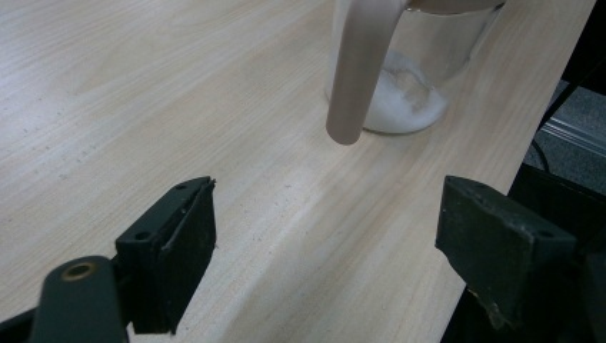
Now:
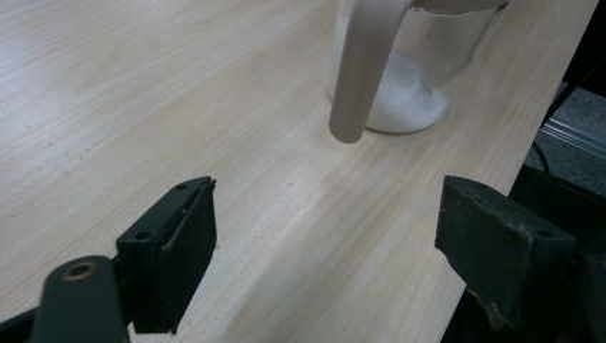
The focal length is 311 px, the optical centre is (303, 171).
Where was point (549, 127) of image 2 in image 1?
[549, 126]
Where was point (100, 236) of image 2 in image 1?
[98, 239]
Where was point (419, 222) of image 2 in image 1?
[418, 223]
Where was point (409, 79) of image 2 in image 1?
[406, 80]
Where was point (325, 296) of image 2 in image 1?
[323, 298]
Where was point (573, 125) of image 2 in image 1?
[573, 123]
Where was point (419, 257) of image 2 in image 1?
[418, 259]
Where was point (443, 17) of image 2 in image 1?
[440, 18]
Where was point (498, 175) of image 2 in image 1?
[496, 174]
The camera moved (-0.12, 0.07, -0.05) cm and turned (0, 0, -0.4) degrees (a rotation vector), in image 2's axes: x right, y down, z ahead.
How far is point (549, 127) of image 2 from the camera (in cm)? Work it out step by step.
Match in image 1: (549, 126)
Lens distortion: small
Without the rotation = (549, 126) rotated by (0, 0, 0.4) degrees = (549, 128)
Shift in y = 128 - 127 = 1 px, too small to triangulate
Depth by eye: about 106.1 cm
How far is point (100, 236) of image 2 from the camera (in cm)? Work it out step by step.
Match in image 1: (98, 239)
Lens distortion: small
Without the rotation = (98, 239) rotated by (0, 0, 0.4) degrees = (98, 238)
Shift in x = 98 - 100 = -2 px, too small to triangulate
Depth by eye: about 14.2 cm
